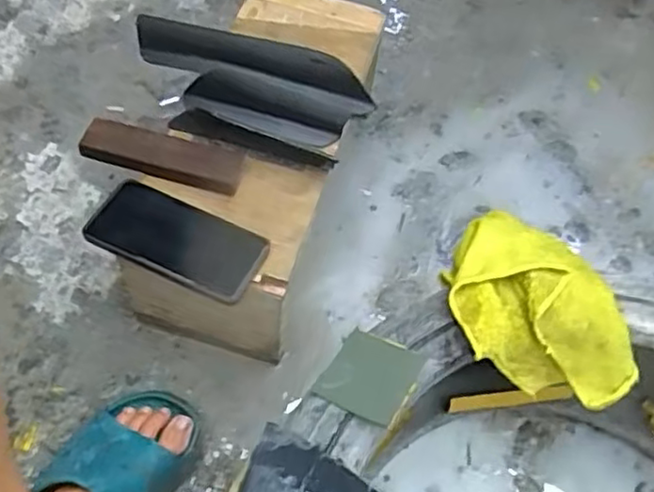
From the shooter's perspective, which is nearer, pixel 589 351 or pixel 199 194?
pixel 589 351

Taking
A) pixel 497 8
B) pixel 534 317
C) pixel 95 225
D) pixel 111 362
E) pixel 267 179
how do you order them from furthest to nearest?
pixel 497 8
pixel 111 362
pixel 267 179
pixel 95 225
pixel 534 317

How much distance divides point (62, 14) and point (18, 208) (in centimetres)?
37.5

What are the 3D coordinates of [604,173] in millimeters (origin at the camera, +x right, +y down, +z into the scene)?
(402, -104, 944)

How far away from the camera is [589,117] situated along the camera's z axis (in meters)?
0.995

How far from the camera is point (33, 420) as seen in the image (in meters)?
0.730

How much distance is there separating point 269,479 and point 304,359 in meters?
0.335

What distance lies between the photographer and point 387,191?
92.2 cm

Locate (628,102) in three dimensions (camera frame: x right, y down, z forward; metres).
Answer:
(0.476, -0.227, 1.027)

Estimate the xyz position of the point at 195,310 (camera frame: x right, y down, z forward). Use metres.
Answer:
(-0.140, 0.068, 0.713)

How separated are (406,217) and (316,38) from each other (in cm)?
26.4

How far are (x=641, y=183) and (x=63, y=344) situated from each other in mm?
798

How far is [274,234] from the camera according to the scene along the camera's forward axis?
65.5cm

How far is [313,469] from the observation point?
0.481 metres

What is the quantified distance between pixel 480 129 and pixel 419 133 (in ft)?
0.308

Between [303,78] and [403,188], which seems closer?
[303,78]

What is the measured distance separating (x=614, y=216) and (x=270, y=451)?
0.653 meters

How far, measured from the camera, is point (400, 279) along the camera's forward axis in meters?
0.847

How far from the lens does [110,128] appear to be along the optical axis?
26.85 inches

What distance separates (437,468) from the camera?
724 millimetres

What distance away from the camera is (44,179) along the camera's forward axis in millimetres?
895

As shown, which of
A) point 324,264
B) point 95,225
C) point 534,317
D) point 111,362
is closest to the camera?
point 534,317

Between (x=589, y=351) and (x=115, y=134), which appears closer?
(x=589, y=351)
